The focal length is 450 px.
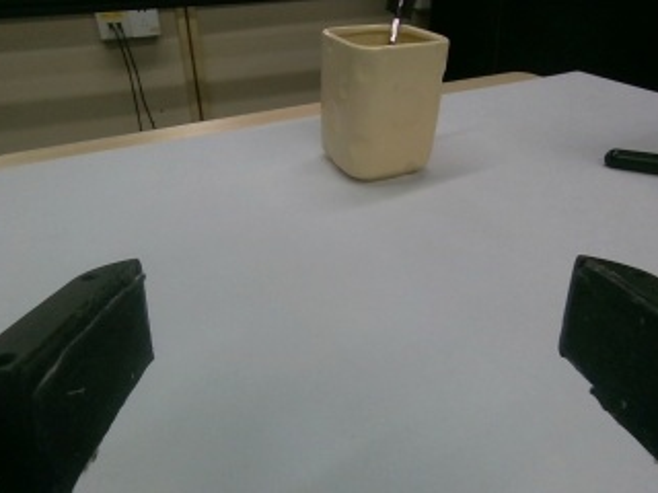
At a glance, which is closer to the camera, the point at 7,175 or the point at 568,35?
the point at 7,175

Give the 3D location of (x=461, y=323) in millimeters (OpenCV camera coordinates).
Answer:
(72, 42, 248)

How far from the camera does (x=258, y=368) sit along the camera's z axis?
0.718ft

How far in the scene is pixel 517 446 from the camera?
18.9 cm

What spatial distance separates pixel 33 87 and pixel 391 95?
1.323 meters

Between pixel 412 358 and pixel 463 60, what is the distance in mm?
1510

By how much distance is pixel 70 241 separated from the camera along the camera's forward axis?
305mm

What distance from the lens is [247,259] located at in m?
0.291

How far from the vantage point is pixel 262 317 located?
0.248 meters

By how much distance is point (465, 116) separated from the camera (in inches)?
20.39

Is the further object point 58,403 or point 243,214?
point 243,214

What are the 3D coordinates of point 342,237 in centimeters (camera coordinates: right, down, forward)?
(0.9, -0.7, 31.5)

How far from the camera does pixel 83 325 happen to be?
0.068m

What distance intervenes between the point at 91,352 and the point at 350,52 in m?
0.301

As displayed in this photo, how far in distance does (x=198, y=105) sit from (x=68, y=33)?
0.429m

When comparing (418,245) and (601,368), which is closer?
(601,368)

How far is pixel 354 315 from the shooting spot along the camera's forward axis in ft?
0.826

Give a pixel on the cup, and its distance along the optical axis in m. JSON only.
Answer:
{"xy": [383, 97], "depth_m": 0.334}
